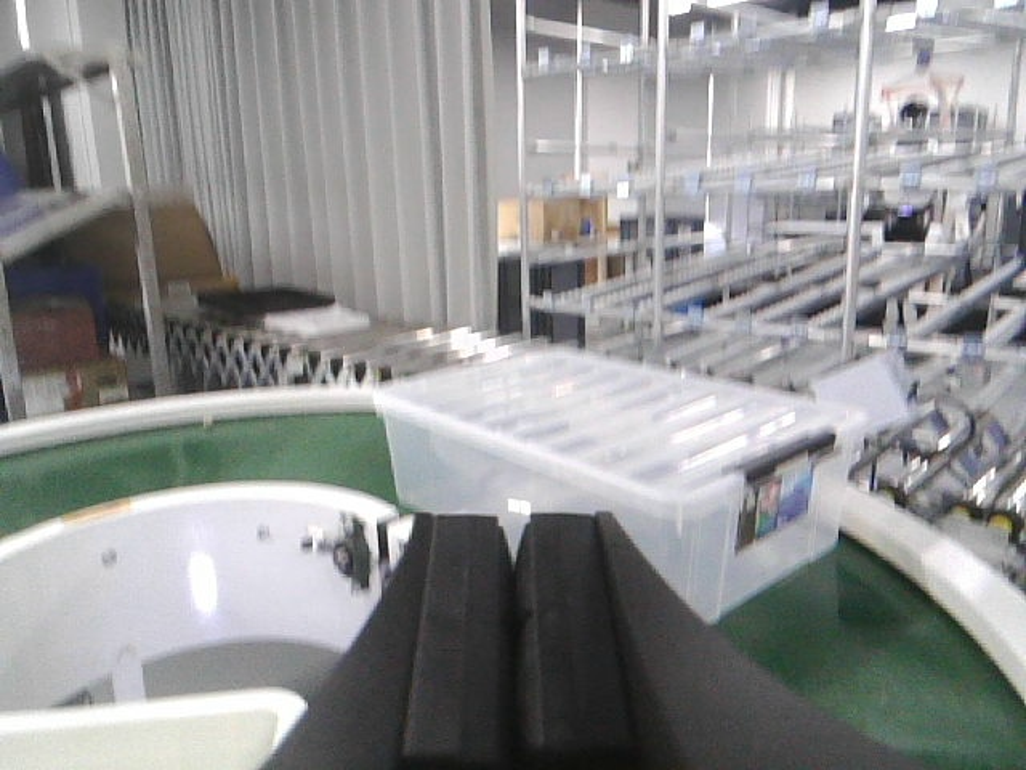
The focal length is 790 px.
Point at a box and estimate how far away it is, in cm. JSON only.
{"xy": [722, 517], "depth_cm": 80.3}
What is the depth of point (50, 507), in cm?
121.8
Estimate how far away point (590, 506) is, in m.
0.831
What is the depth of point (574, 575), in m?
0.103
